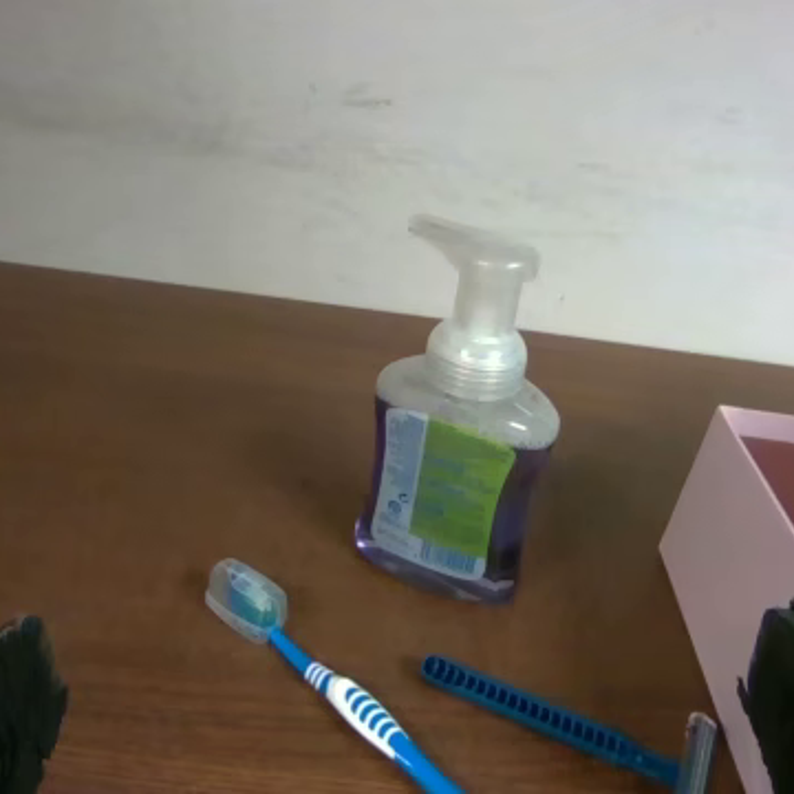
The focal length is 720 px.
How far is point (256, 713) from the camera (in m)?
0.274
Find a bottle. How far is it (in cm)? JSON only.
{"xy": [468, 422], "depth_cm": 29.1}
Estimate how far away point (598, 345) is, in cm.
62.9
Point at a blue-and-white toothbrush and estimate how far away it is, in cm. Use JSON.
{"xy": [243, 594], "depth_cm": 30.1}
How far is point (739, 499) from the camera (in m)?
0.309
